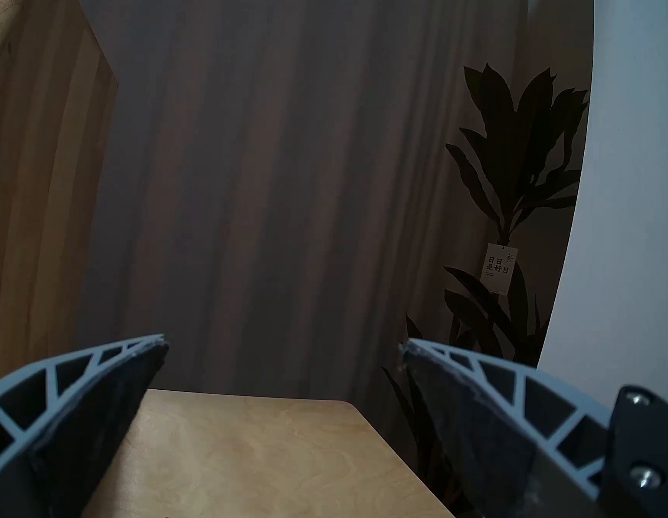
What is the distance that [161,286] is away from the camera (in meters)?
1.034

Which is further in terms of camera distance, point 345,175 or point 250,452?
point 345,175

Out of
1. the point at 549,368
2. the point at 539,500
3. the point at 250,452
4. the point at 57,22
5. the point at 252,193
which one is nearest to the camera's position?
the point at 539,500

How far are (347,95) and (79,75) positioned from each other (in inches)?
38.90

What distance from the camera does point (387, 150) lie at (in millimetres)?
1251

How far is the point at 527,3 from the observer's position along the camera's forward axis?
1.541 metres

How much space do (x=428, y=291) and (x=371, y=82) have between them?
0.767 m

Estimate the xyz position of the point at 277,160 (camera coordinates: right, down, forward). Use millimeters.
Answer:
(-167, -300, 1112)

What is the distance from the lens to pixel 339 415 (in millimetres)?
581

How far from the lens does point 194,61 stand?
983mm

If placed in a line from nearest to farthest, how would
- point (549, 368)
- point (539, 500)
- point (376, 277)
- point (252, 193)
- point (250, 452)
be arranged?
point (539, 500), point (250, 452), point (549, 368), point (252, 193), point (376, 277)

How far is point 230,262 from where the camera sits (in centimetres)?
109.7

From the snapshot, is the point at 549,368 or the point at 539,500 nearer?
the point at 539,500

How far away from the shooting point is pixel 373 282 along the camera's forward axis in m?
1.304

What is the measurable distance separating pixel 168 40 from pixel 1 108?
999mm

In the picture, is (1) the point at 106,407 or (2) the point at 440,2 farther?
(2) the point at 440,2

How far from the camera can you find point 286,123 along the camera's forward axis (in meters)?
1.106

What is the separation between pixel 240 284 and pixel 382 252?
498 mm

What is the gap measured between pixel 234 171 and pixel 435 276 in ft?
2.699

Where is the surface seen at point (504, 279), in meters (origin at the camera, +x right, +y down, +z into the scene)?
(0.521, 0.066, 1.167)

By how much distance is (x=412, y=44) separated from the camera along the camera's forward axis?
4.080 feet

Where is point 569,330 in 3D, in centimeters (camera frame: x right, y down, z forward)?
(38.1, 11.7, 60.4)

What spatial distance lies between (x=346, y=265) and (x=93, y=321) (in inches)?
31.14
